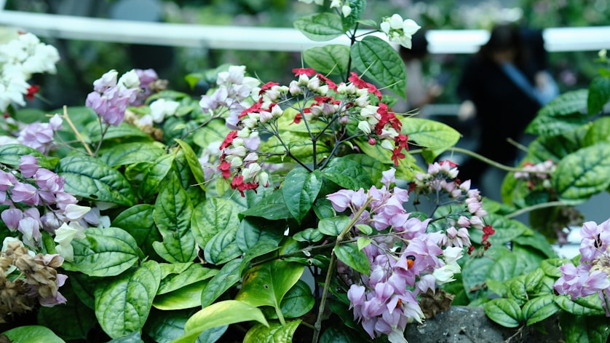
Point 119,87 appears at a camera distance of 114.4 cm.
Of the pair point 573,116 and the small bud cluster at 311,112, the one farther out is point 573,116.
